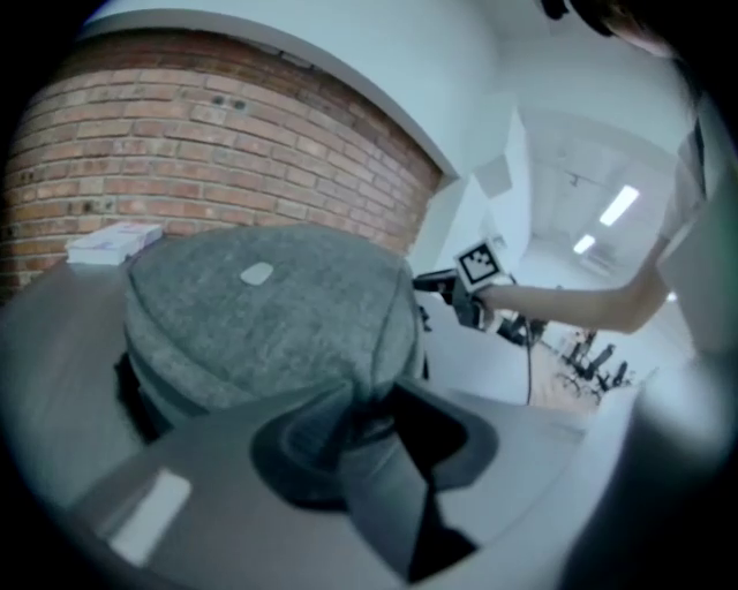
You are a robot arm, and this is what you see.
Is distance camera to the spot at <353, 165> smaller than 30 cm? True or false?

false

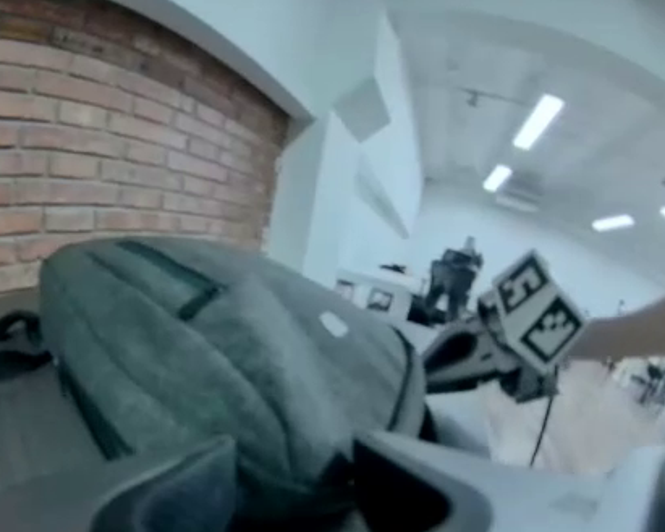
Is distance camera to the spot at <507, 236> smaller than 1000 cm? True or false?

true

